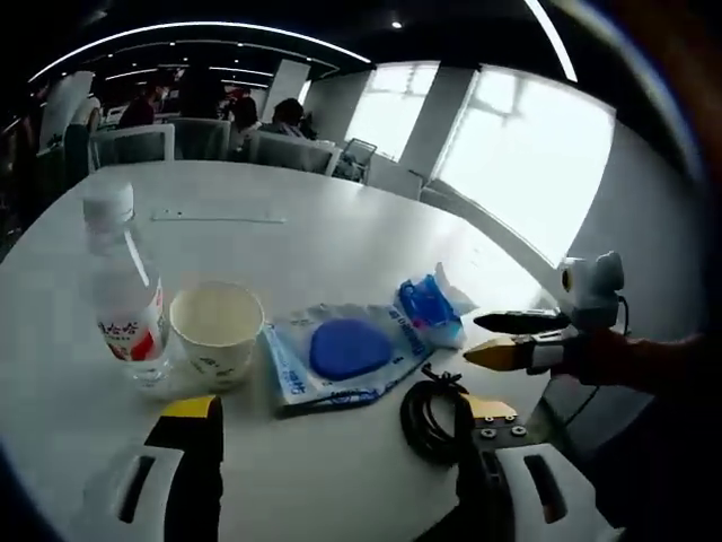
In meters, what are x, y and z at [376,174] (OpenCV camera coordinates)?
(0.159, -0.691, 1.352)

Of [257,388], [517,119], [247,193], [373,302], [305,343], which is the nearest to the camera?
[257,388]

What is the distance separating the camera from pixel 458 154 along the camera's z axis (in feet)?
7.551

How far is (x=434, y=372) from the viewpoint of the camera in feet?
0.996

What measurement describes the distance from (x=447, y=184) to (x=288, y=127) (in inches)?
79.43

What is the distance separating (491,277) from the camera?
0.687 meters

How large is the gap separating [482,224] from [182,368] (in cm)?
257.0

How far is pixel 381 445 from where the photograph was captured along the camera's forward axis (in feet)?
0.669

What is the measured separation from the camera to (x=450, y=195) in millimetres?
2408

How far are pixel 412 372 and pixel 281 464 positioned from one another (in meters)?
0.199

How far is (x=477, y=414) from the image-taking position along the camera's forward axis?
0.078 m

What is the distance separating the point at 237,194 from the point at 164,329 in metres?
0.547

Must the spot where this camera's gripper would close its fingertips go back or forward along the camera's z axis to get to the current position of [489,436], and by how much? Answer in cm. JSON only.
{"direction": "back", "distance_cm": 6.1}

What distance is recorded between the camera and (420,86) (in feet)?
8.159

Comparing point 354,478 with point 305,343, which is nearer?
point 354,478

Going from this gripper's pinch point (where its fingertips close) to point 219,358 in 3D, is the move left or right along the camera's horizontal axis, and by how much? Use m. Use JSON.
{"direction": "left", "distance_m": 0.094}

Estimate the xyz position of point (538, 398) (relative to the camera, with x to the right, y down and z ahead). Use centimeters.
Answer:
(35.5, 20.9, 30.8)

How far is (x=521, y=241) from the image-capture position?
1777 mm

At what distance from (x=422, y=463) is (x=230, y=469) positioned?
190mm

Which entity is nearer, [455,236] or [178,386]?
[178,386]

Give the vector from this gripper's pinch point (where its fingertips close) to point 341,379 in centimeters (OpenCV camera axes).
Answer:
(-0.7, 5.0, 12.0)

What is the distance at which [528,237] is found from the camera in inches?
69.31

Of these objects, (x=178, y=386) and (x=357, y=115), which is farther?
(x=357, y=115)

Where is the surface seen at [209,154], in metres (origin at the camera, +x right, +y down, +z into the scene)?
(-0.876, -0.823, 1.124)

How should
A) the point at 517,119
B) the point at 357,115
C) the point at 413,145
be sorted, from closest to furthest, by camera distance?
the point at 517,119, the point at 413,145, the point at 357,115

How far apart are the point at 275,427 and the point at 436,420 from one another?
6.77 inches

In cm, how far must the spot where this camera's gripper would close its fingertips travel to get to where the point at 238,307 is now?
12.1
